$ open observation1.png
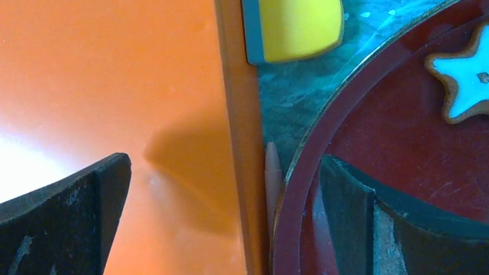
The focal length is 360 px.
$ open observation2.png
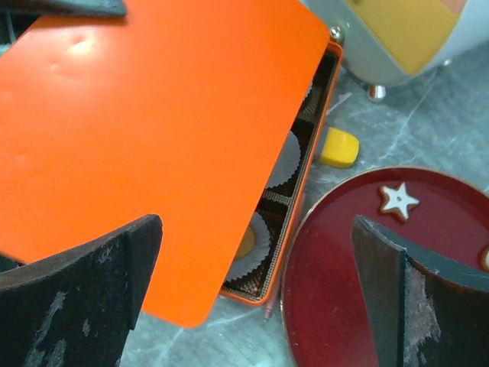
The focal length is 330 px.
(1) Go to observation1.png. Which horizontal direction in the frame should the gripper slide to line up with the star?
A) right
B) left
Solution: A) right
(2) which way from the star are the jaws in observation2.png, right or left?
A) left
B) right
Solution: A) left
